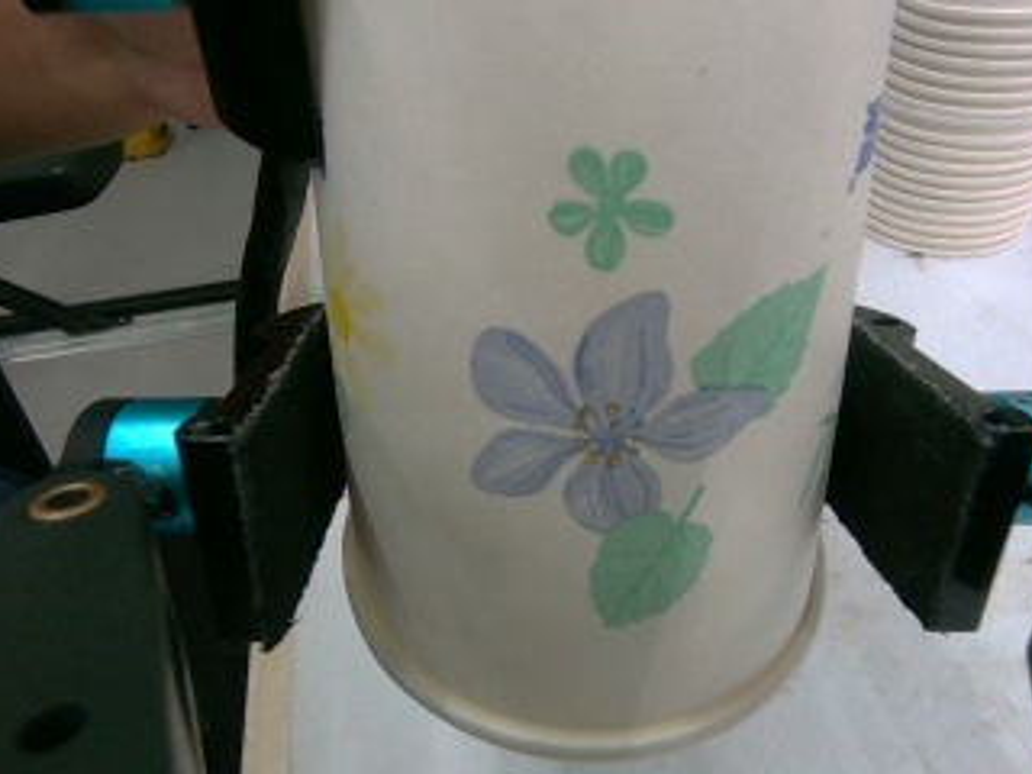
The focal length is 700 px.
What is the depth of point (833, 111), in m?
0.066
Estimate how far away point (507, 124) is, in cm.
6.1
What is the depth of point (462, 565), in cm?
8.3
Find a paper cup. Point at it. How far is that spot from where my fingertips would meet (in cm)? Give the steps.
Where the fingertips would meet: pixel (574, 427), depth ≈ 11.2 cm
Paper cup: pixel (591, 185), depth ≈ 6.2 cm
Ahead = object depth - fingertip depth = 6.2 - 11.2 = -5.0 cm
Right of the fingertips ≈ -0.2 cm
Down from the fingertips ≈ -2.4 cm
Distance = √(ahead² + right² + down²) = √((-5.0)² + (-0.2)² + (-2.4)²) = 5.5 cm
